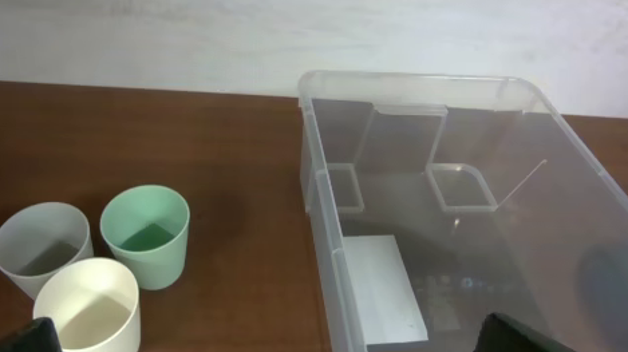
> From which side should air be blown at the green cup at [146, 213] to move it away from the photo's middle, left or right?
right
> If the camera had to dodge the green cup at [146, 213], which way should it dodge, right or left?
right
